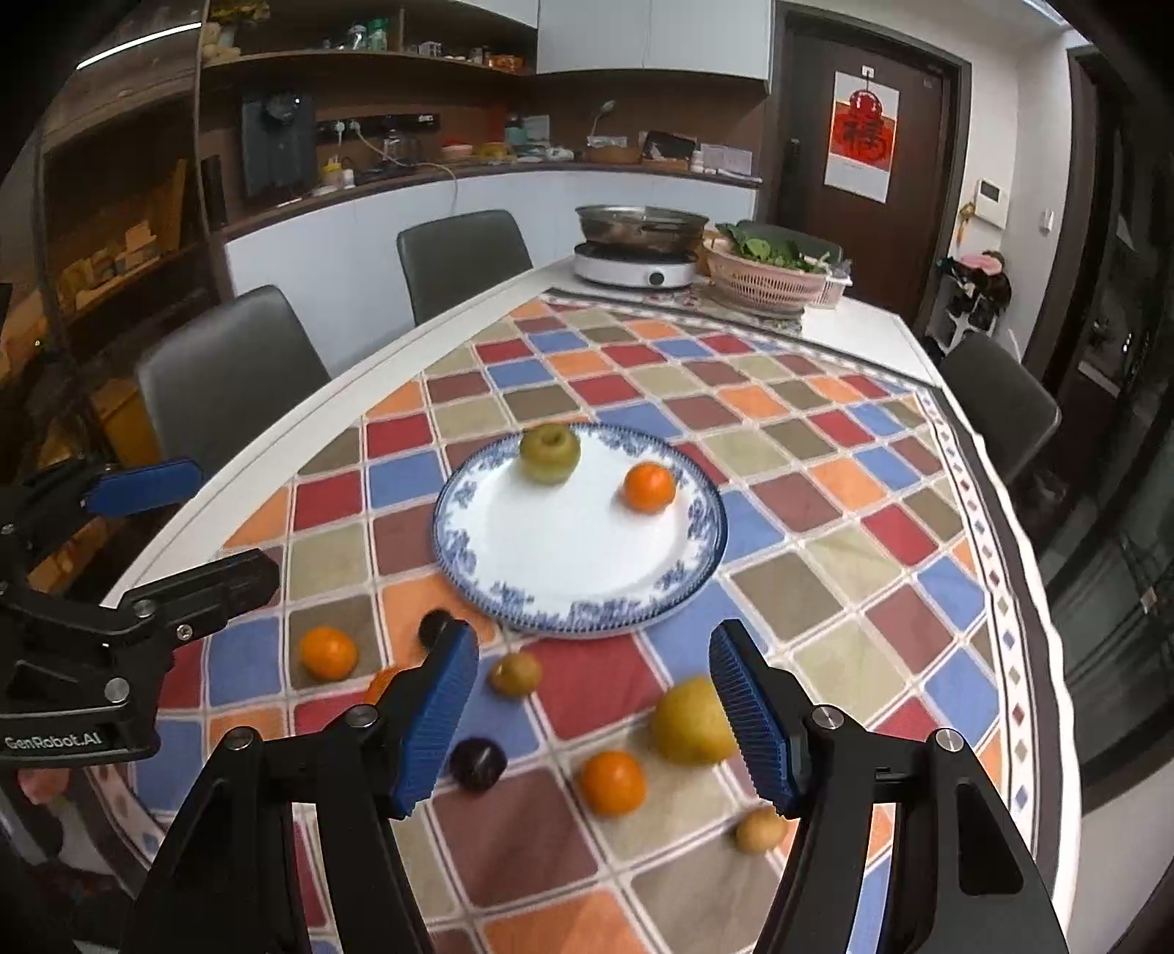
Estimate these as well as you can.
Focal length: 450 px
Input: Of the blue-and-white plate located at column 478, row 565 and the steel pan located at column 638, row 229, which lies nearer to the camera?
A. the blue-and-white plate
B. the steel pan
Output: A
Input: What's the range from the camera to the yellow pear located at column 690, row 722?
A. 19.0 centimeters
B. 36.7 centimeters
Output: A
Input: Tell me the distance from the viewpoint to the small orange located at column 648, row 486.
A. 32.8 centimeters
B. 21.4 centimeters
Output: A
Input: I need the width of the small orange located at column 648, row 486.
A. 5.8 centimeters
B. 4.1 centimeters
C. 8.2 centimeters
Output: B
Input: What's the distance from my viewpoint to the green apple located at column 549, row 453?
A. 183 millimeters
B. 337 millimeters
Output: B
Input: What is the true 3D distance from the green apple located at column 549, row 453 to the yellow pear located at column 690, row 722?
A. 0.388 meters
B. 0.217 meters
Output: B
